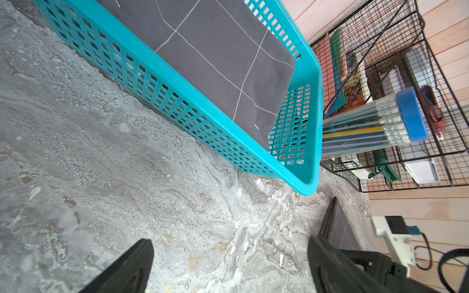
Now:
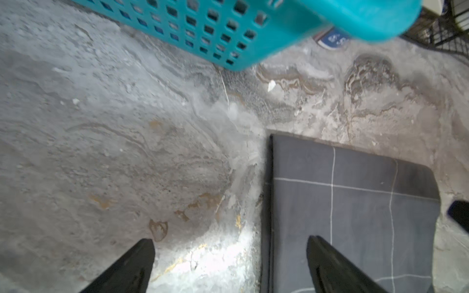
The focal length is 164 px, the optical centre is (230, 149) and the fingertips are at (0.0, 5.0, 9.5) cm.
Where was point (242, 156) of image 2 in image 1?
[241, 220]
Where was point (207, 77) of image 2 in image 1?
[230, 172]
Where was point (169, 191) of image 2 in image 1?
[203, 237]
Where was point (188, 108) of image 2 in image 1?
[218, 188]
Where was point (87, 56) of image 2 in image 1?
[178, 152]
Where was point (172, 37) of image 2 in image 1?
[217, 150]
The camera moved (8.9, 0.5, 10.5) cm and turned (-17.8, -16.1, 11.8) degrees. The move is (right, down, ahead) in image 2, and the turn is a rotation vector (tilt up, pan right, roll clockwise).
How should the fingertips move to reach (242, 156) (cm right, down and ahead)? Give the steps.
In image 1: (241, 220)
Lens distortion: small
Without the rotation = (241, 220) rotated by (17.8, 16.1, -11.8) degrees = (296, 160)
Disparity in x = 296 - 242 = 54 px
Pixels from centre = 296 - 230 = 66 px
Depth = (focal length · move right - pixels from centre · move ahead) / disparity = (164 · 8.9 - 66 · 10.5) / 54 = (1459.6 - 693) / 54 = 766.6 / 54 = 14.2 cm
Right of the camera = (x - centre x) · depth / focal length = (242 - 230) · 14.2 / 164 = 1.0 cm
Down from the camera = (y - centre y) · depth / focal length = (156 - 149) · 14.2 / 164 = 0.6 cm
Offset = (right, down, depth) - fingertips = (1.0, 0.6, 14.2) - (0.0, 5.0, 9.5) = (1.0, -4.4, 4.7) cm
Between the fingers? no
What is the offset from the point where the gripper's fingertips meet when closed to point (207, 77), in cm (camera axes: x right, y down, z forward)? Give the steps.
In image 1: (230, 172)
Lens distortion: small
Without the rotation = (230, 172) rotated by (17.8, 16.1, -11.8) degrees = (277, 115)
Disparity in x = 277 - 207 = 70 px
Pixels from centre = 277 - 230 = 47 px
Depth = (focal length · move right - pixels from centre · move ahead) / disparity = (164 · 8.9 - 47 · 10.5) / 70 = (1459.6 - 493.5) / 70 = 966.1 / 70 = 13.8 cm
Right of the camera ≈ -2.0 cm
Down from the camera ≈ -5.6 cm
Offset = (right, down, depth) - fingertips = (-2.0, -5.6, 13.8) - (0.0, 5.0, 9.5) = (-2.0, -10.6, 4.3) cm
Between the fingers? no
